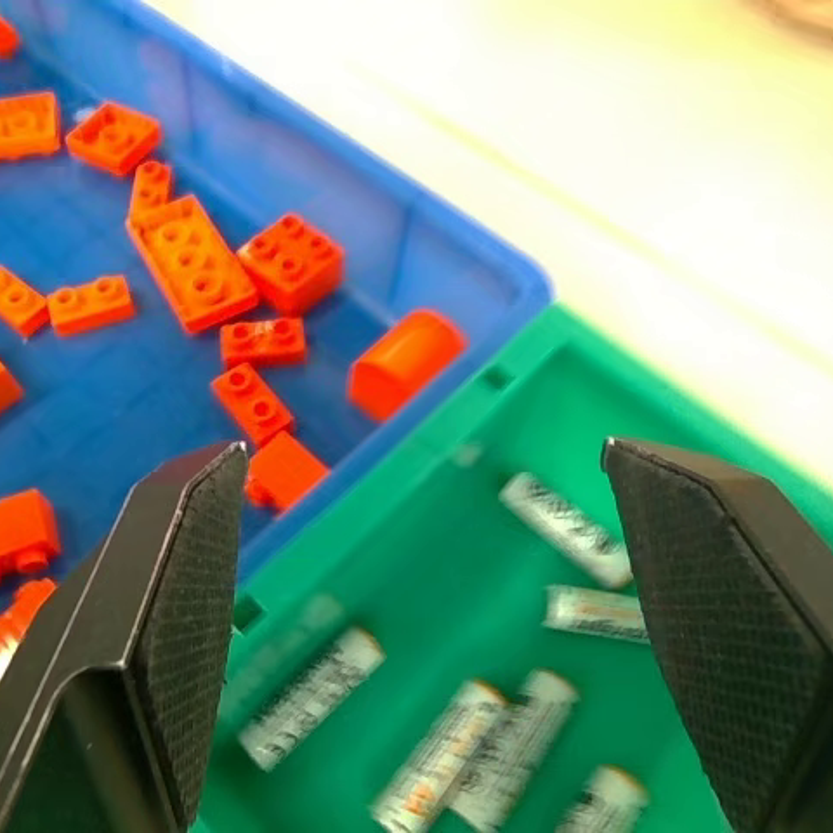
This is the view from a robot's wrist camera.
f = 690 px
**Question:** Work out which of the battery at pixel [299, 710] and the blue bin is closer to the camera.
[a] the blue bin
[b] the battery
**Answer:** b

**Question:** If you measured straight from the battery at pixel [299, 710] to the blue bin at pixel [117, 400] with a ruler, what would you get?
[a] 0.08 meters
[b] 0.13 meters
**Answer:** b

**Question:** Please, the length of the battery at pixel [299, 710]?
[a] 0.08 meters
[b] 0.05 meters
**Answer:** b

